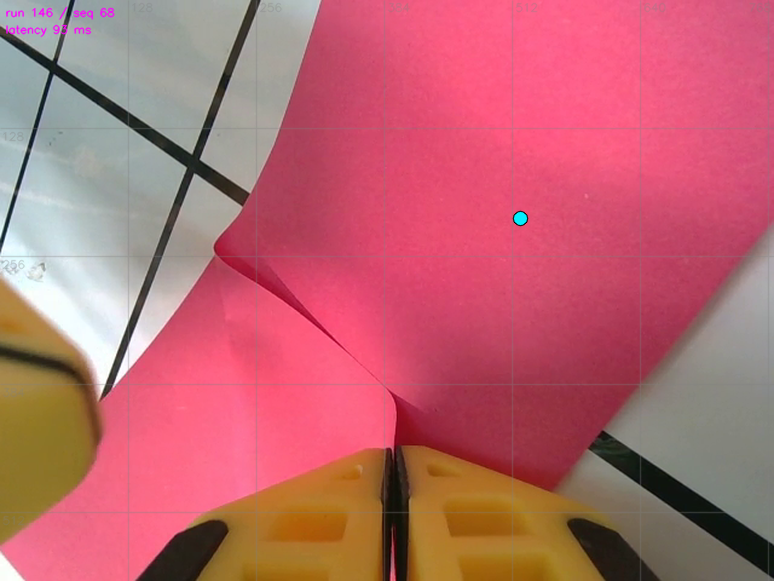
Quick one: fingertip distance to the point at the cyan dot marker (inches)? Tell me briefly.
Around 2.1 inches to the point at the cyan dot marker.
